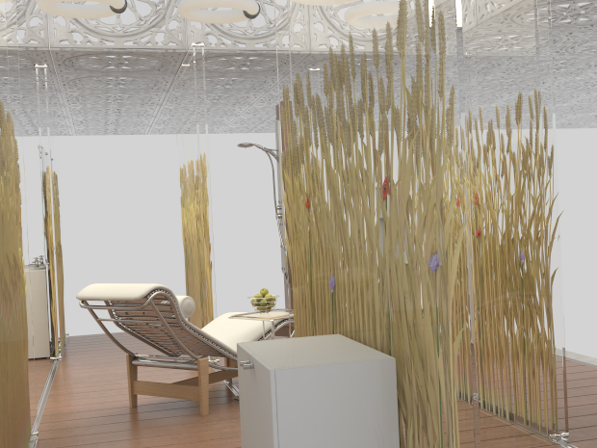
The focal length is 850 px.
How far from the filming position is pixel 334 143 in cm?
293

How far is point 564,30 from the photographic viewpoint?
780 centimetres

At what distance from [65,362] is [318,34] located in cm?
529

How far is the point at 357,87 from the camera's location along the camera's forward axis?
8.67 feet

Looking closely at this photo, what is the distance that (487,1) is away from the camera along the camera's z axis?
4.50m

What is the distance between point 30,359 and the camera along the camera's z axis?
14.9 ft

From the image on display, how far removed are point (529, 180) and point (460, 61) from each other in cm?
221

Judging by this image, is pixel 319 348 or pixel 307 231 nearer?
pixel 319 348

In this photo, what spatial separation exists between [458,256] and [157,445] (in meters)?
2.88

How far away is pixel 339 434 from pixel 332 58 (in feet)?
4.19

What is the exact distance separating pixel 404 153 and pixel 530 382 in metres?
2.37

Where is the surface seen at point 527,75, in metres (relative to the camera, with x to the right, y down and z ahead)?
(1.12, -0.73, 4.11)

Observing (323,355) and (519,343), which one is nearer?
(323,355)

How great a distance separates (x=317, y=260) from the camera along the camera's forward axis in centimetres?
325

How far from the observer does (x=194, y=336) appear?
5.12m

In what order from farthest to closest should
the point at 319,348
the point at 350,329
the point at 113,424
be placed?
the point at 113,424 → the point at 350,329 → the point at 319,348

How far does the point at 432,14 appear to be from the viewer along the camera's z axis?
2.05 meters

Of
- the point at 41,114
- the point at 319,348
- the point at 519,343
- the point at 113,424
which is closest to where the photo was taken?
the point at 319,348

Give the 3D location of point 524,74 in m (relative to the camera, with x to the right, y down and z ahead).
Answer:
(1.11, -0.74, 4.14)

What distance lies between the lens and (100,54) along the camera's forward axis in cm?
824

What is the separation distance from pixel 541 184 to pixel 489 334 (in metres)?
1.03

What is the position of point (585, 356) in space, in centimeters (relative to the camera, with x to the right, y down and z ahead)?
(250, 116, 727)
